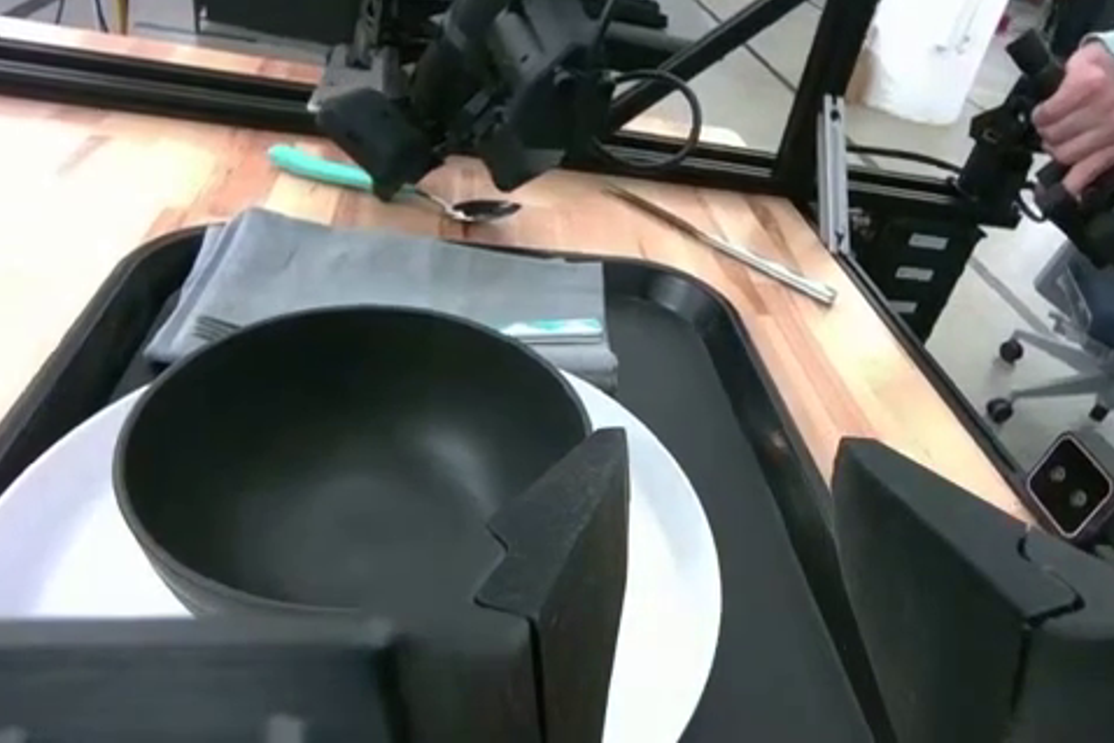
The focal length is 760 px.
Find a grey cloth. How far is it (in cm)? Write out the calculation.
Pixel: (280, 264)
Opposite edges: (184, 284), (603, 310)
Span in the image = √((603 − 184)² + (310 − 284)²) = 420 px
Actual span ≈ 24.5 cm
Depth = focal length × actual span ÷ span in the image = 760 × 24.5 ÷ 420 = 44.3 cm
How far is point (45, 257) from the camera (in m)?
0.442
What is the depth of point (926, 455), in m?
0.468
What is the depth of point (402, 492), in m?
0.320
